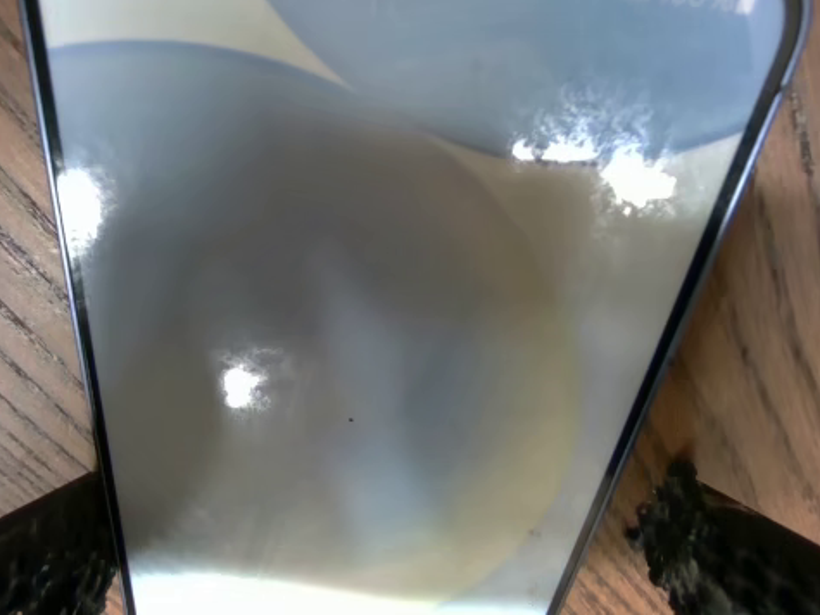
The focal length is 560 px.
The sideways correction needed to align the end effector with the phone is 1mm right.
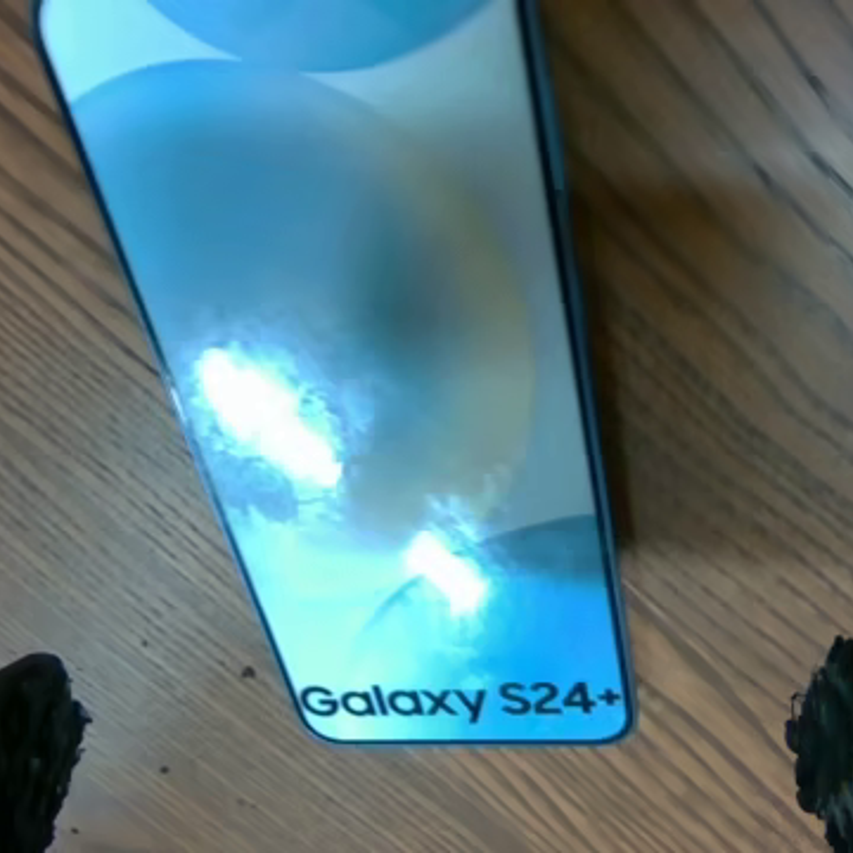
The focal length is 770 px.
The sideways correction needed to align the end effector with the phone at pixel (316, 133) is 19mm left.
